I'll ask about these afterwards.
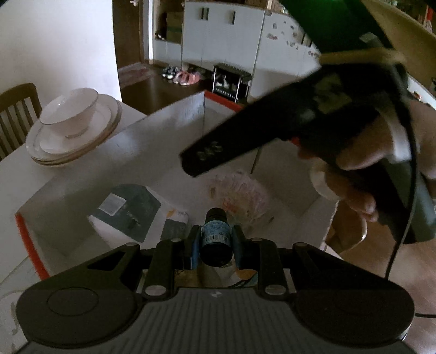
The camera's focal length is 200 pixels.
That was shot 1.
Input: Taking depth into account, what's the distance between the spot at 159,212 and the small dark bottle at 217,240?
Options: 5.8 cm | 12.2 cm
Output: 12.2 cm
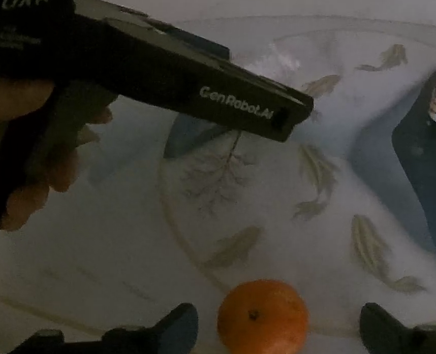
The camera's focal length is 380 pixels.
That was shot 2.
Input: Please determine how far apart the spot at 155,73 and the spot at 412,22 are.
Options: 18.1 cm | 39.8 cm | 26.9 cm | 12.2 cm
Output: 26.9 cm
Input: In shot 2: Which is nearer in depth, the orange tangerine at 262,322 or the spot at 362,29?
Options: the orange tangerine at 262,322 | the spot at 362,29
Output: the orange tangerine at 262,322
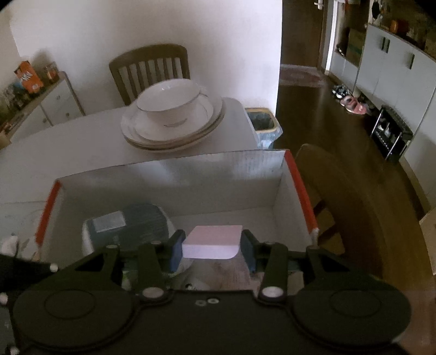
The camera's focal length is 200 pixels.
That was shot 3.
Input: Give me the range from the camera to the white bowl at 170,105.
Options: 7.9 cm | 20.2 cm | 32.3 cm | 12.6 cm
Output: 32.3 cm
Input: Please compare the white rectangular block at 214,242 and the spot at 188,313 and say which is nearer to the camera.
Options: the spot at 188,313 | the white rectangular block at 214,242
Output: the spot at 188,313
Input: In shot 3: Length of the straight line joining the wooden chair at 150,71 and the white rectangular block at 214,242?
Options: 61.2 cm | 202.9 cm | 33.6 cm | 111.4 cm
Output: 111.4 cm
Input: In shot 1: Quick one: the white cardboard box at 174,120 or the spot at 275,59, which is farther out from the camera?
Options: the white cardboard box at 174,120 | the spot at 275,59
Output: the spot at 275,59
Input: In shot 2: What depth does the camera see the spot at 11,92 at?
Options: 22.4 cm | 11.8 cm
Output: 11.8 cm
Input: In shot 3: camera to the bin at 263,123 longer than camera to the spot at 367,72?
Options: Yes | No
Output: No
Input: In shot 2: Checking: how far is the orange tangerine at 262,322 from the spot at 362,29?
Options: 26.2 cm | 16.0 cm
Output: 26.2 cm
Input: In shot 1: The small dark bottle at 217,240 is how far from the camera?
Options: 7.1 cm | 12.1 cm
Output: 12.1 cm
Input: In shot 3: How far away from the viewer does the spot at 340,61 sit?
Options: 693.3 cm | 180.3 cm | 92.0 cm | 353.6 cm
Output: 180.3 cm
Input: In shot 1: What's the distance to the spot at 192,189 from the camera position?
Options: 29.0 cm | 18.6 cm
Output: 29.0 cm
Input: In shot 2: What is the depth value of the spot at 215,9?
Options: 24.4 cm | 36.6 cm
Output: 36.6 cm
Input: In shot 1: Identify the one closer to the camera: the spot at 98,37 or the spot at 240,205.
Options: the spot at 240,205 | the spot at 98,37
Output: the spot at 240,205
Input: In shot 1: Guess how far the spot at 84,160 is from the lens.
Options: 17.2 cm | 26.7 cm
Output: 17.2 cm
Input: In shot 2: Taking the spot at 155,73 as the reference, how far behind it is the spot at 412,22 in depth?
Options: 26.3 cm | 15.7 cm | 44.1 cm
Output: 15.7 cm
